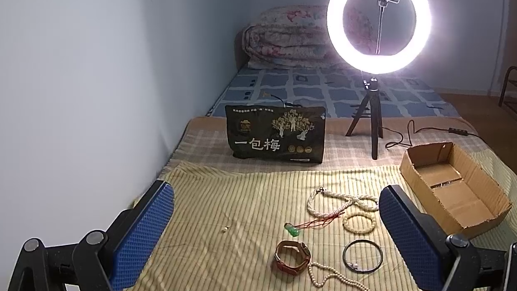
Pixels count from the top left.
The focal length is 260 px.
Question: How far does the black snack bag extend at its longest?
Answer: 23.5 cm

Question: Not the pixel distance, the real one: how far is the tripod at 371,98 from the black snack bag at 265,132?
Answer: 28.2 cm

